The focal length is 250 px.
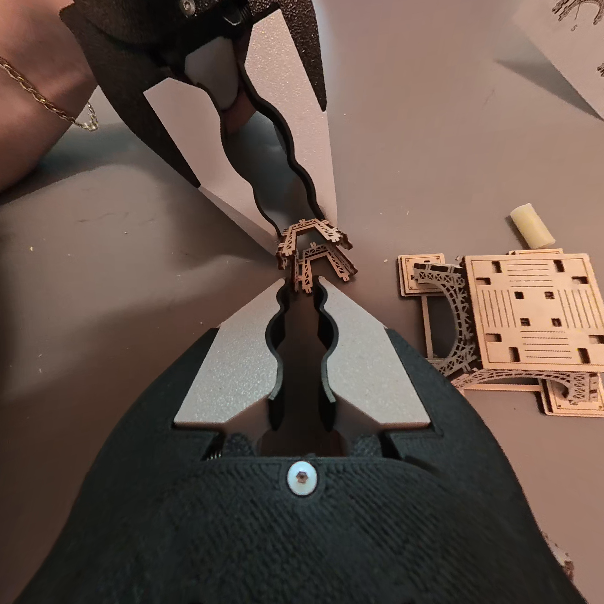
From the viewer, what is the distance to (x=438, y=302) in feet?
0.46

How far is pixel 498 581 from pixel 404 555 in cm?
1.4

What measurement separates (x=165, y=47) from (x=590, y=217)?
8.98 inches

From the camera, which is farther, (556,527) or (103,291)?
(103,291)

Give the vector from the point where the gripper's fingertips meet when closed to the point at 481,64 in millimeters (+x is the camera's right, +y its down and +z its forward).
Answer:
(129, -156, 29)

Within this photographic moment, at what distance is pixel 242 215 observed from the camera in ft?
0.45

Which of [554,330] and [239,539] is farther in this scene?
[554,330]

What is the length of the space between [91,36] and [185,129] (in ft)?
0.14

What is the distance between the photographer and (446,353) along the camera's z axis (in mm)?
134

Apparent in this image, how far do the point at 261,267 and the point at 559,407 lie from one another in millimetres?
166

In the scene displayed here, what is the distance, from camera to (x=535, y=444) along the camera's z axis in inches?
4.61

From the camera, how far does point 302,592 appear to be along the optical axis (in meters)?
0.04

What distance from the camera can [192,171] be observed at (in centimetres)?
12.3

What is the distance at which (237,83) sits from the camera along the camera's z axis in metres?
0.14

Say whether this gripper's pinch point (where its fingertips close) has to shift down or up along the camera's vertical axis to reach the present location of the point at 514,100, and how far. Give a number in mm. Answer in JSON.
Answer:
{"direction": "up", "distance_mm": 120}

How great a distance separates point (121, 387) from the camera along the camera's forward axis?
0.15 metres

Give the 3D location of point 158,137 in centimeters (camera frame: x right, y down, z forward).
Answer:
(-6.6, -7.5, 11.6)

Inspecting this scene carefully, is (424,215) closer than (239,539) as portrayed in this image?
No

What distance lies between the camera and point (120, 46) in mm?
102

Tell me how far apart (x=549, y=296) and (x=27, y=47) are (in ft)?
1.01

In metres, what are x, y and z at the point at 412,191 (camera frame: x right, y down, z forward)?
(0.071, -0.071, 0.162)

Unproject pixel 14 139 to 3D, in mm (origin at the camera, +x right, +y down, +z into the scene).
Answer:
(-210, -119, 185)

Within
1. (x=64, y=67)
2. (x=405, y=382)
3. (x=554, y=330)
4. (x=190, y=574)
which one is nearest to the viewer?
(x=190, y=574)

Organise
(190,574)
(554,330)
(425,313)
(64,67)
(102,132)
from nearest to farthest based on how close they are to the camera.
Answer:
(190,574) < (554,330) < (425,313) < (64,67) < (102,132)

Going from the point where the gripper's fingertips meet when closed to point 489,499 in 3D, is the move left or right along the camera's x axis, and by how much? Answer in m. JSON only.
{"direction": "right", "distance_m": 0.037}

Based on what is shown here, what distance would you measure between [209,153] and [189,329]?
10.0cm

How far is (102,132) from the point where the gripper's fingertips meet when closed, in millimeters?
231
